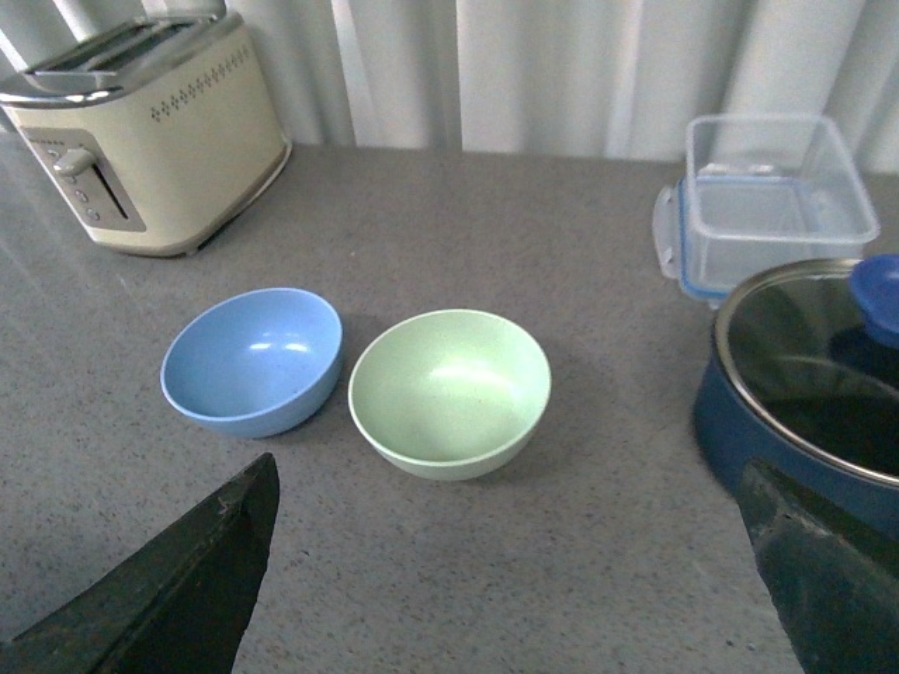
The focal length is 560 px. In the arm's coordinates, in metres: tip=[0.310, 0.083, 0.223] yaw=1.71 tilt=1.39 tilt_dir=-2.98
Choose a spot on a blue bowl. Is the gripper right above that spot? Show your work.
Blue bowl: pixel (250, 368)
Spot straight below the gripper: below the image
Error right in the image ≈ -0.194 m
Error up in the image ≈ 0.268 m
Image right, in the arm's axes = (cos(yaw), sin(yaw)) = (cos(1.71), sin(1.71)) = (-0.139, 0.990)
Image up, in the arm's axes = (-sin(yaw), cos(yaw)) = (-0.990, -0.139)
Move = error right × image right + error up × image up = -0.194 × (-0.139, 0.990) + 0.268 × (-0.990, -0.139) = (-0.238, -0.229) m
New position = tip + move = (0.310, 0.083) + (-0.238, -0.229) = (0.072, -0.146) m
Distance to move = √((-0.238)² + (-0.229)²) = 0.330 m
Lined up (within 0.02 m)? 0.330 ≥ 0.02, so no
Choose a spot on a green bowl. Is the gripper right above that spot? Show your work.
Green bowl: pixel (451, 386)
Spot straight below the gripper: below the image
Error right in the image ≈ -0.032 m
Error up in the image ≈ 0.241 m
Image right, in the arm's axes = (cos(yaw), sin(yaw)) = (cos(1.71), sin(1.71)) = (-0.139, 0.990)
Image up, in the arm's axes = (-sin(yaw), cos(yaw)) = (-0.990, -0.139)
Move = error right × image right + error up × image up = -0.032 × (-0.139, 0.990) + 0.241 × (-0.990, -0.139) = (-0.234, -0.065) m
New position = tip + move = (0.310, 0.083) + (-0.234, -0.065) = (0.076, 0.018) m
Distance to move = √((-0.234)² + (-0.065)²) = 0.243 m
Lined up (within 0.02 m)? 0.243 ≥ 0.02, so no
